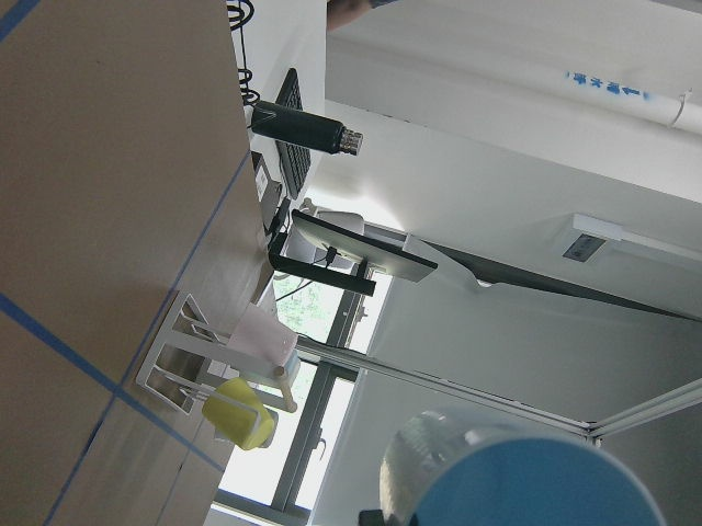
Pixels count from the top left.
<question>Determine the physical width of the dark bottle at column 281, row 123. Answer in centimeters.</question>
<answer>7cm</answer>
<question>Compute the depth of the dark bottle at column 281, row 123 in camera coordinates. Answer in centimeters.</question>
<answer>104cm</answer>
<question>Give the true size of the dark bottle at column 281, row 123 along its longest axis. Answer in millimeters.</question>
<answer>227mm</answer>
